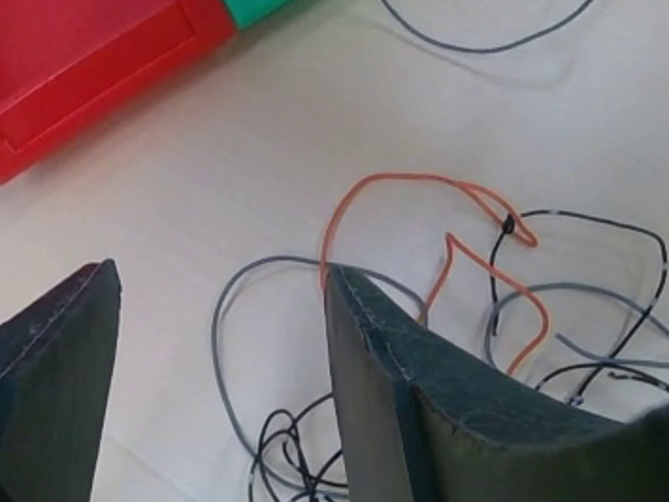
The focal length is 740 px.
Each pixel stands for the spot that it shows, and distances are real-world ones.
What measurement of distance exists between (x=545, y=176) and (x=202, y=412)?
166 millimetres

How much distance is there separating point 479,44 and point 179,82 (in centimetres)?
13.3

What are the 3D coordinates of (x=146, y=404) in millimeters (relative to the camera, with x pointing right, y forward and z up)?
(-75, 293, -61)

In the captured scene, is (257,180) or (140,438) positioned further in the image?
(257,180)

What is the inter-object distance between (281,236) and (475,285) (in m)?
0.08

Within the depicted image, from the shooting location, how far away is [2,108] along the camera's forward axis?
276 mm

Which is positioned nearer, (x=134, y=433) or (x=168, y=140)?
(x=134, y=433)

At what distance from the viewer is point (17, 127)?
28.1cm

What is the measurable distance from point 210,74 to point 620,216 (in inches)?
7.12

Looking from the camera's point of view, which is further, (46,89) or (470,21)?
(470,21)

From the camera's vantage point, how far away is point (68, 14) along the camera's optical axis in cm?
33.4

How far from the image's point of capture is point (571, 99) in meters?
0.31

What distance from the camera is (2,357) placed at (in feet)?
0.30

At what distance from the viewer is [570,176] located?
0.30 metres

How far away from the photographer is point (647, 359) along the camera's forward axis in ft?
0.94

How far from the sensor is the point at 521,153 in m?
0.31

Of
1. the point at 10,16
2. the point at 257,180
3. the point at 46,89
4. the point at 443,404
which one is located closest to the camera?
the point at 443,404

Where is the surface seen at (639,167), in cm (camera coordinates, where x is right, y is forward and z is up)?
(12.0, 30.4, 3.4)

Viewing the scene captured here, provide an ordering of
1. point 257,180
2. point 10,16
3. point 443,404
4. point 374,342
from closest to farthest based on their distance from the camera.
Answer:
1. point 443,404
2. point 374,342
3. point 257,180
4. point 10,16

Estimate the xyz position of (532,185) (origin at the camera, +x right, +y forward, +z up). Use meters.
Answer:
(0.078, 0.305, 0.027)

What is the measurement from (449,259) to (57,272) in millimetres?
164

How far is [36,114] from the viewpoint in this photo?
0.28 meters

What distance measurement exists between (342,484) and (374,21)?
0.19 meters
